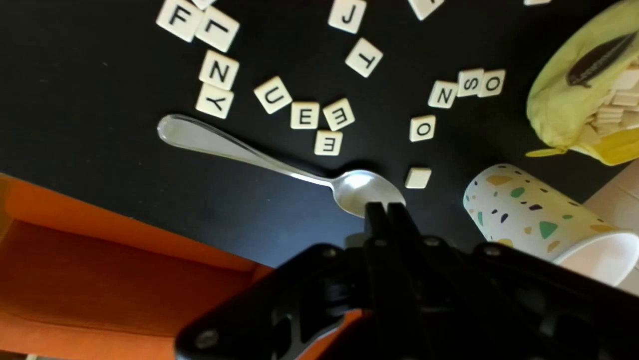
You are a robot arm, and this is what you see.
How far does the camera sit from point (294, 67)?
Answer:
The camera is 23.8 cm from point (294, 67).
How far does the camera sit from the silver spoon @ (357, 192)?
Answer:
The camera is 30.7 cm from the silver spoon @ (357, 192).
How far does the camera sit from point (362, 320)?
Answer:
The camera is 9.4 cm from point (362, 320).
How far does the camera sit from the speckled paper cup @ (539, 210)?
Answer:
The camera is 27.2 cm from the speckled paper cup @ (539, 210).
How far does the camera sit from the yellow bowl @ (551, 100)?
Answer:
The camera is 26.2 cm from the yellow bowl @ (551, 100).
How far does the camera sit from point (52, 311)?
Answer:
The camera is 63.5 cm from point (52, 311).
